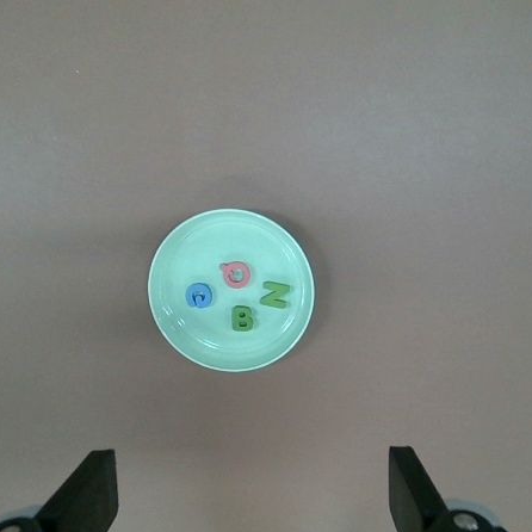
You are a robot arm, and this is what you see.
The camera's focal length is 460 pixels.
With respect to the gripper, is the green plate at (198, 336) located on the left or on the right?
Left
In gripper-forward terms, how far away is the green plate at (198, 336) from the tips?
417 millimeters
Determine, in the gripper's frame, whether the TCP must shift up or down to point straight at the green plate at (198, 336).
Down
